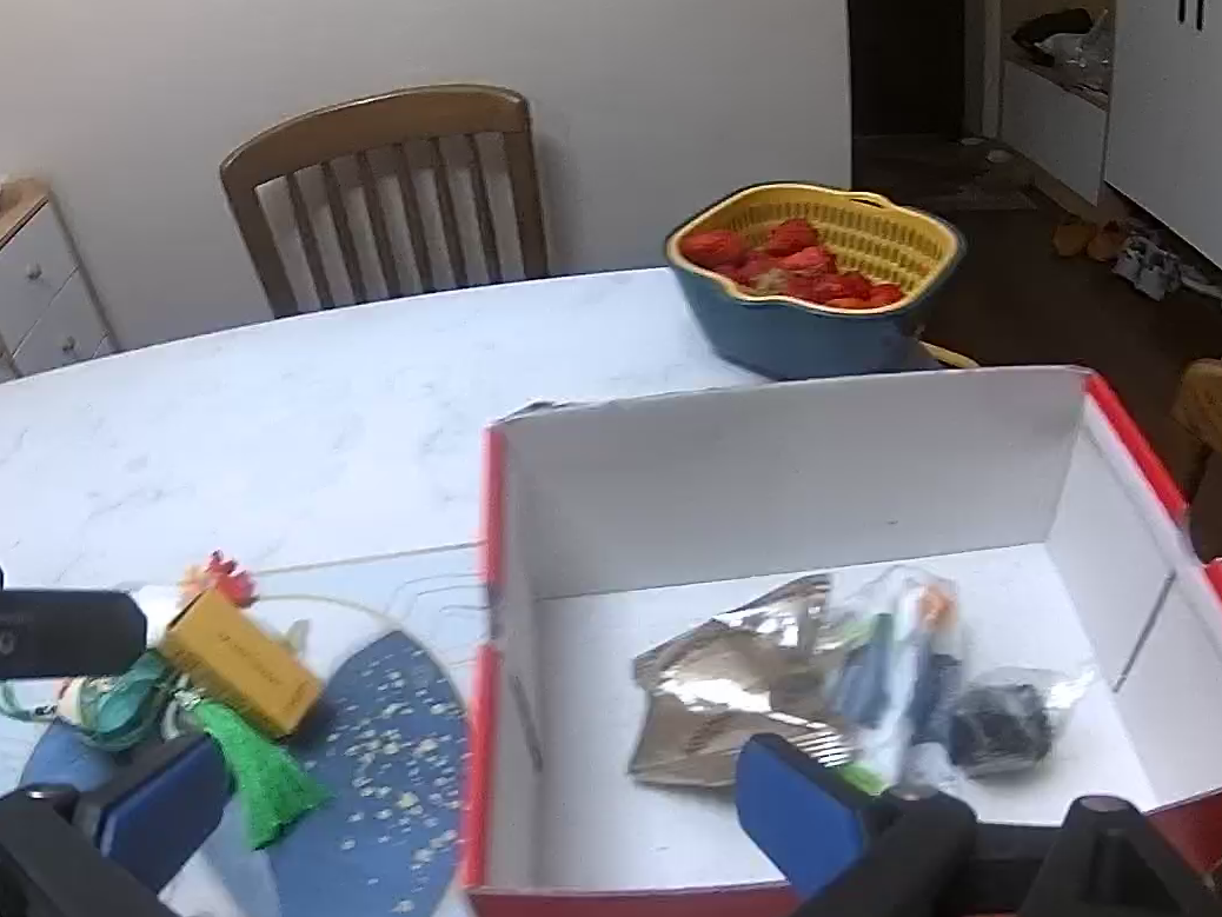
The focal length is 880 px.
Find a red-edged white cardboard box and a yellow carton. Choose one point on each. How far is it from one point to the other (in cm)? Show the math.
Red-edged white cardboard box: at (632, 519), depth ≈ 40.3 cm
Yellow carton: at (213, 642), depth ≈ 37.8 cm
Offset across the image ≈ 19.7 cm
Depth offset = 40.3 − 37.8 = 2.5 cm
Straight-line distance = √(offset across the image² + depth offset²) = √(19.7² + 2.5²) = 19.9 cm
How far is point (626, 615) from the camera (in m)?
0.422
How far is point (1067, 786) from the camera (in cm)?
30.3
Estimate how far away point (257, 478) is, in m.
0.564
